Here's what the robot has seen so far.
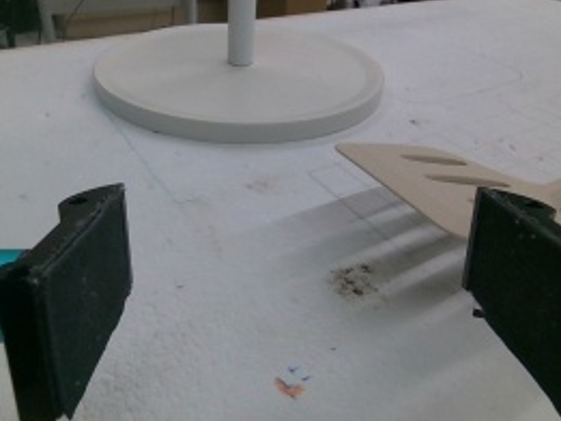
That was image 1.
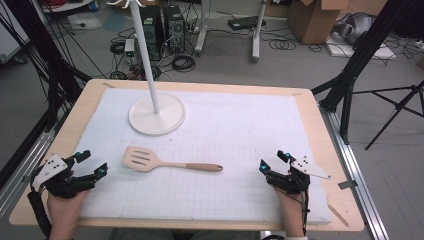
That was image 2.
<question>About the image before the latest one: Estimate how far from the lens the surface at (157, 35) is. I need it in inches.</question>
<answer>The camera is 15.3 inches from the surface at (157, 35).</answer>
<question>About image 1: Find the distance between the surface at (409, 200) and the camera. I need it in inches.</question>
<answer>Estimated at 5.9 inches.</answer>
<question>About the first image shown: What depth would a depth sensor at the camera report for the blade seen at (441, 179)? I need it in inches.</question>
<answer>Roughly 7.3 inches from the viewpoint.</answer>
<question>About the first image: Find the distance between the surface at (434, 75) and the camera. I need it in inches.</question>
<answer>About 14.9 inches.</answer>
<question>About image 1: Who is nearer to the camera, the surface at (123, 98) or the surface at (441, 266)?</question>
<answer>The surface at (441, 266) is in front.</answer>
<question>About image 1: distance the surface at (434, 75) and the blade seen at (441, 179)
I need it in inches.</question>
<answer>It's about 8.8 inches.</answer>
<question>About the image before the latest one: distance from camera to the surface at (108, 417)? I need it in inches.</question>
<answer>Looks like 5.2 inches.</answer>
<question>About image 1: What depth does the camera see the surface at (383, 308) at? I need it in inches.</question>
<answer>Around 6.9 inches.</answer>
